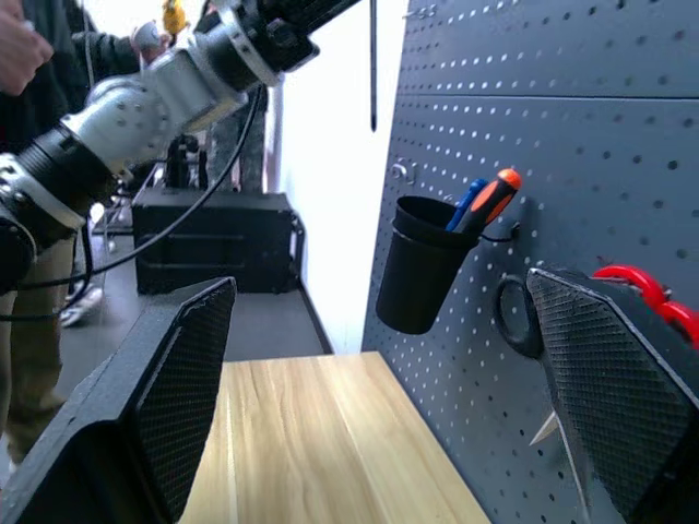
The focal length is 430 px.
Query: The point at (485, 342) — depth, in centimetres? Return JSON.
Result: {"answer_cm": 41.9}
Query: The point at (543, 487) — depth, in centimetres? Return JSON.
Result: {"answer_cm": 34.8}
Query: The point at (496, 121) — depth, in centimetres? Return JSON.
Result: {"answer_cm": 39.0}
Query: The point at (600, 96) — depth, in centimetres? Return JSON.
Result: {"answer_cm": 28.6}
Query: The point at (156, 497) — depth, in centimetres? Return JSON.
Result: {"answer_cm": 6.4}
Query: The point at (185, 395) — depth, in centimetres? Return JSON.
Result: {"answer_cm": 7.2}
